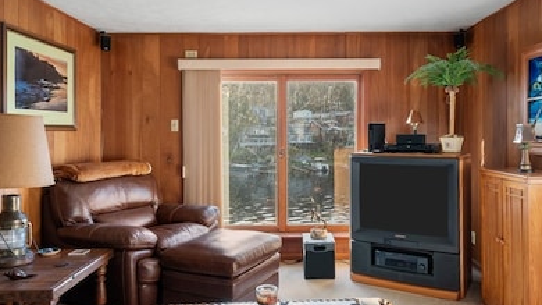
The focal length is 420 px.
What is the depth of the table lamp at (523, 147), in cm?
281.8
